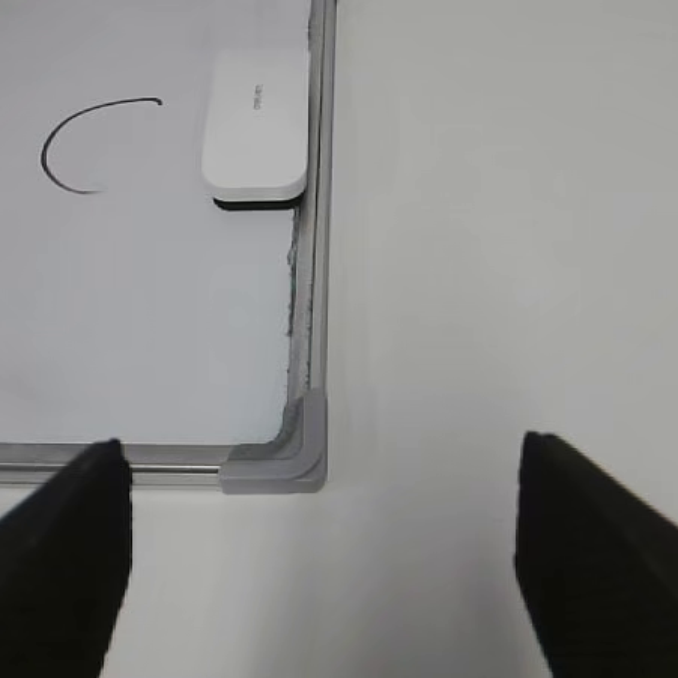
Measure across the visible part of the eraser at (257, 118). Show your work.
True span ~ 6.2 cm
Edge pixels: (207, 117), (307, 119)
Span in pixels = sqrt((307 - 207)**2 + (119 - 117)**2) = 100 px
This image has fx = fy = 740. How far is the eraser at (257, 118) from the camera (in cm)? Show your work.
Depth = focal length * true span / span in pixels = 740 * 6.2 / 100 = 45.9 cm
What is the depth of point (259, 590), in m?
0.316
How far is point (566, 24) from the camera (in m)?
0.535
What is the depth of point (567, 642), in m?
0.102
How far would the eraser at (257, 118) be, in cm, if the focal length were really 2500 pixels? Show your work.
Depth = focal length * true span / span in pixels = 2500 * 6.2 / 100 = 155.0 cm
